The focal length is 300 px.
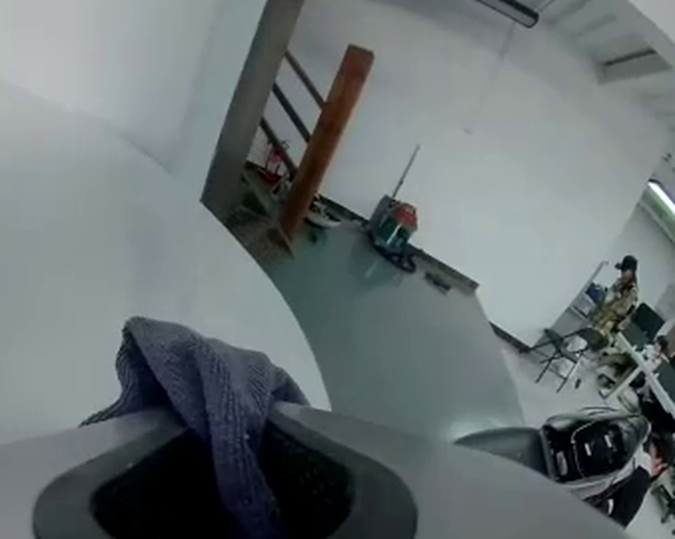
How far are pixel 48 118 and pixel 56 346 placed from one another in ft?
1.424

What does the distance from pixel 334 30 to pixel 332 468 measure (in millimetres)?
3384

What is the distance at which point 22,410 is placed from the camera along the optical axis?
70 millimetres

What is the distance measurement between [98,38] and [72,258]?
0.457 m

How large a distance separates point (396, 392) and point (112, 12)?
1.755 m

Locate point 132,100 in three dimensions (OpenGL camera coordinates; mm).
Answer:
(-293, 263, -343)

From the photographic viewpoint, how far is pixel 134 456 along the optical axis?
0.054 metres

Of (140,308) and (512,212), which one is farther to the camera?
(512,212)

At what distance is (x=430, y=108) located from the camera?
273.5cm

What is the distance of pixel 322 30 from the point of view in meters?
2.521

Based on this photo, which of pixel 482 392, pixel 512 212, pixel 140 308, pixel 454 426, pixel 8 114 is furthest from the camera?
pixel 512 212

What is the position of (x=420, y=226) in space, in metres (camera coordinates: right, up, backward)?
(0.854, 0.428, -3.177)

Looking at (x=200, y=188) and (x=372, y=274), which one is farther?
(x=372, y=274)

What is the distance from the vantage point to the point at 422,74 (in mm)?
2620

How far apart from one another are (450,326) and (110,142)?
247.4 cm

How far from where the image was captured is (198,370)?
0.275ft

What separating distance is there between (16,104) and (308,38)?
305.9cm

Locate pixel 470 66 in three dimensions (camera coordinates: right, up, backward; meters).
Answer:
(1.339, 1.804, -2.532)

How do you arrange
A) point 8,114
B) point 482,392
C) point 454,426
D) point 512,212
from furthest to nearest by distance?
point 512,212 > point 482,392 > point 454,426 > point 8,114

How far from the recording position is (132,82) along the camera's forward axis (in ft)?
1.089

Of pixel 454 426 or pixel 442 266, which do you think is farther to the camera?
pixel 442 266

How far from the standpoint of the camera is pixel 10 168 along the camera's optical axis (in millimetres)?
162

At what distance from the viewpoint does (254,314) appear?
0.191 metres
